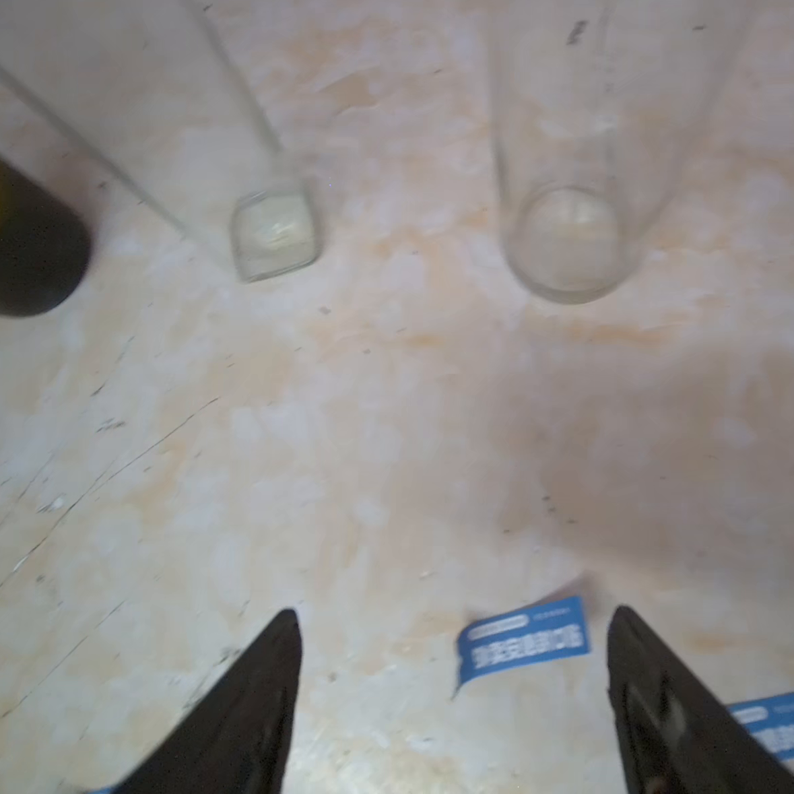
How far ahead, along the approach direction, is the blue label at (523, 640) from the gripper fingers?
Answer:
69mm
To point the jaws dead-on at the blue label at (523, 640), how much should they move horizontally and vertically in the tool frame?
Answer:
right: 32mm / down: 96mm
